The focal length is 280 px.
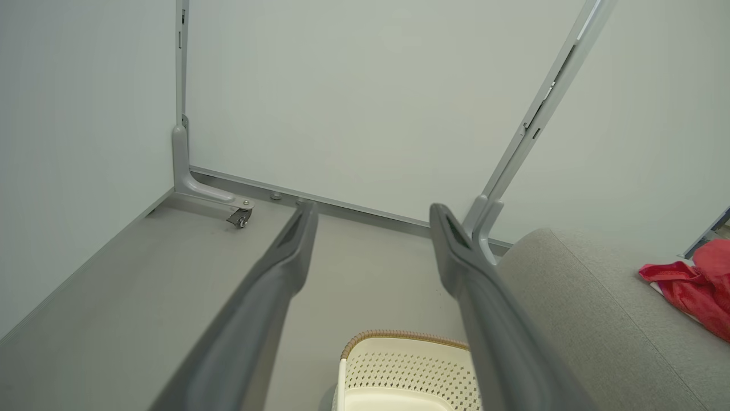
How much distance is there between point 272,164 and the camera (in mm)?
867

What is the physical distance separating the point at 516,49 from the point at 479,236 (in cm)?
59.7

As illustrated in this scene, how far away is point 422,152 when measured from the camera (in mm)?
867

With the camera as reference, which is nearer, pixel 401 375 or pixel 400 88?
pixel 401 375

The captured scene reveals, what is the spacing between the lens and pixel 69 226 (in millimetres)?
429

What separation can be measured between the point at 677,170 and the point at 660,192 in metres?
0.091

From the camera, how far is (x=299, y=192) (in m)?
0.920

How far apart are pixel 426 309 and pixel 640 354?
45.0cm

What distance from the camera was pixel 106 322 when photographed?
1.618 feet

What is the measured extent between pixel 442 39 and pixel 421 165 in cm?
35.3

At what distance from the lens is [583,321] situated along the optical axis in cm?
47.0

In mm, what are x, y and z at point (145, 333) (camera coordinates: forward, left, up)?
(500, 411, -260)

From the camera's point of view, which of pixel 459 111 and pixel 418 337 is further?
pixel 459 111

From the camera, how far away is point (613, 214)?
1014 millimetres

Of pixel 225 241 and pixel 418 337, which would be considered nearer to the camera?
pixel 418 337

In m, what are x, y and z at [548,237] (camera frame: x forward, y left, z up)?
(0.630, -0.419, -0.099)

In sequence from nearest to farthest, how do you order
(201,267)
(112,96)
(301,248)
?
(301,248)
(112,96)
(201,267)

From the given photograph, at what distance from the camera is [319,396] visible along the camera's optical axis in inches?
19.96

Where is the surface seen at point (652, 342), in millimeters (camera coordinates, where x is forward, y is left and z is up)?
(388, -424, -220)

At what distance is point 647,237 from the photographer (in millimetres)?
1082

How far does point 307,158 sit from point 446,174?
0.447 meters

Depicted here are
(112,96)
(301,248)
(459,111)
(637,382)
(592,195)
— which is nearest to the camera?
(301,248)

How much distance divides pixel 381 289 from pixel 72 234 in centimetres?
65.8
